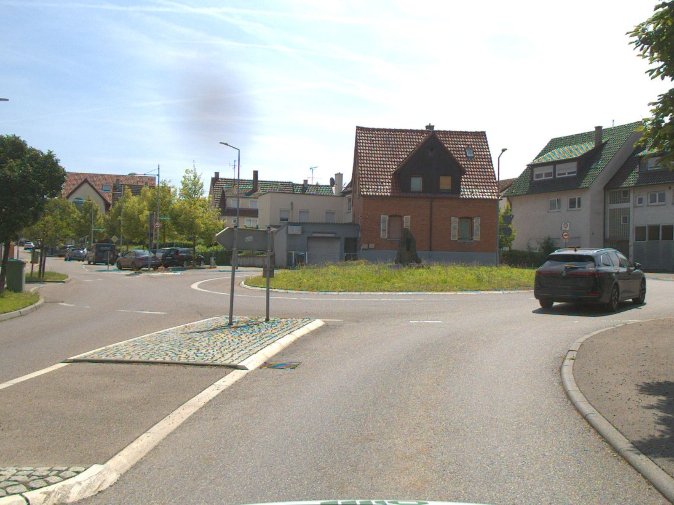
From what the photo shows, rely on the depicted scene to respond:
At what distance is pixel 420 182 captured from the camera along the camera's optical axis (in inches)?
1824

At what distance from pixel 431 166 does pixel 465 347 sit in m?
37.0

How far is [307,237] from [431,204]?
8960 millimetres

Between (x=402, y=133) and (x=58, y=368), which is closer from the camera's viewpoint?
(x=58, y=368)

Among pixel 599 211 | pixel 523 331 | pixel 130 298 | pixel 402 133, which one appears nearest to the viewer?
pixel 523 331

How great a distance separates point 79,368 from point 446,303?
11.5 metres

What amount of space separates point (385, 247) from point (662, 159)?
3772 cm

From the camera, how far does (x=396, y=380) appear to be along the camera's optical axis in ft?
25.3

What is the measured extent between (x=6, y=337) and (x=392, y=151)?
39.3 metres

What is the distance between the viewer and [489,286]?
2261 centimetres

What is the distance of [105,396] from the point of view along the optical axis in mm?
6778

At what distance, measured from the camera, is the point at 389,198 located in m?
45.9

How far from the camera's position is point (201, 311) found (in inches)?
641

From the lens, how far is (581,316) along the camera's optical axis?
14.5 metres

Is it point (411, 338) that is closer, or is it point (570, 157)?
point (411, 338)

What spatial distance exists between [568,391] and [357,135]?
142ft

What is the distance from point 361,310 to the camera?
16512 mm

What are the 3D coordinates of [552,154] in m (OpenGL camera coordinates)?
(19.08, 8.28, -60.21)

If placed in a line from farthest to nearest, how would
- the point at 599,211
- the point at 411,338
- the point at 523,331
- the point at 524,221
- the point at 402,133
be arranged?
the point at 524,221 → the point at 599,211 → the point at 402,133 → the point at 523,331 → the point at 411,338

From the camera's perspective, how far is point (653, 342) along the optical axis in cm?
956

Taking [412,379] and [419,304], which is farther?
[419,304]

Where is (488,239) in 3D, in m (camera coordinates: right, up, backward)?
(10.34, 0.87, -46.40)

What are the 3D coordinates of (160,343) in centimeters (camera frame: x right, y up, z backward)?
(-258, -128, -999)
